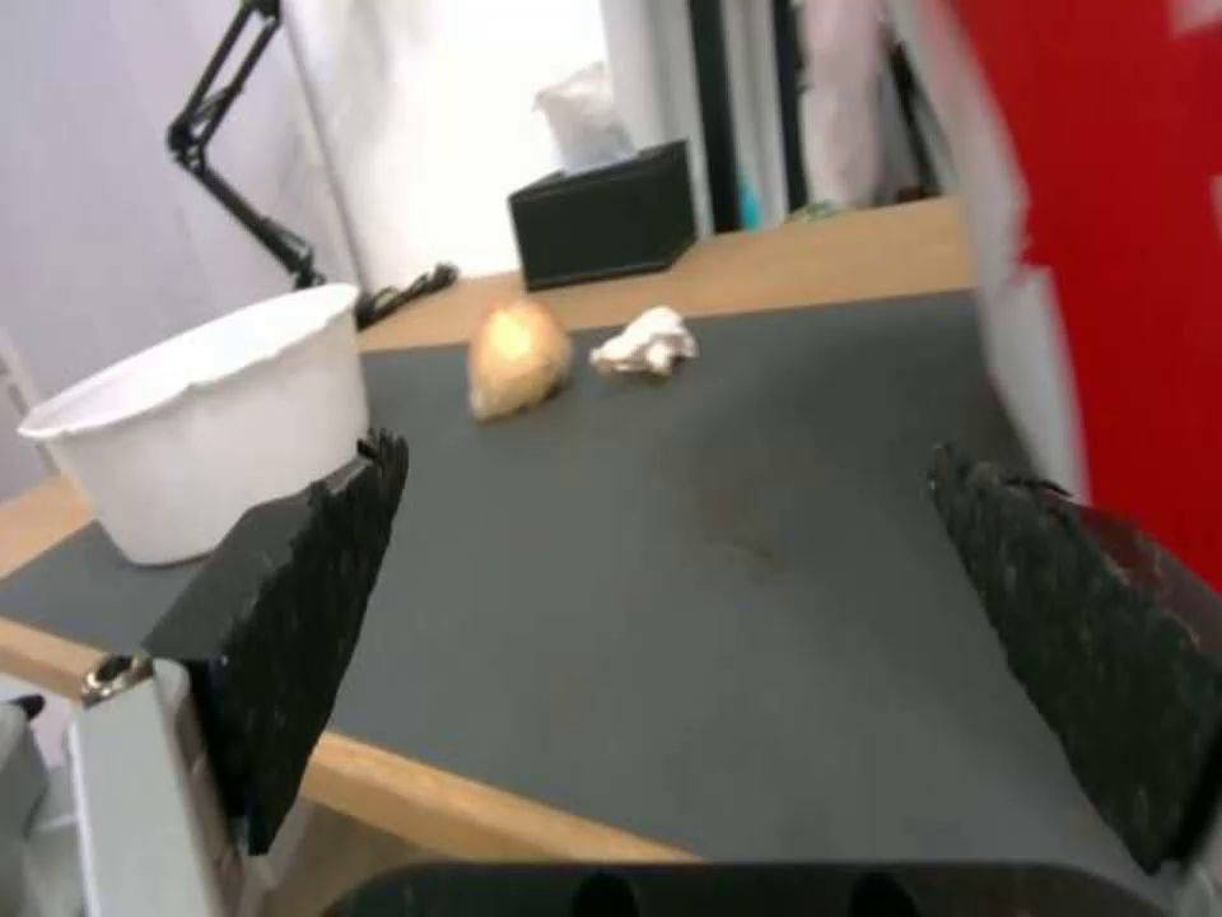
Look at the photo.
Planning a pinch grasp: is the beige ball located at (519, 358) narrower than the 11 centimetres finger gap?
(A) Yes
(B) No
A

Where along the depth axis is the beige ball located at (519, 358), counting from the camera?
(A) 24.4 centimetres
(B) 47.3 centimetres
B

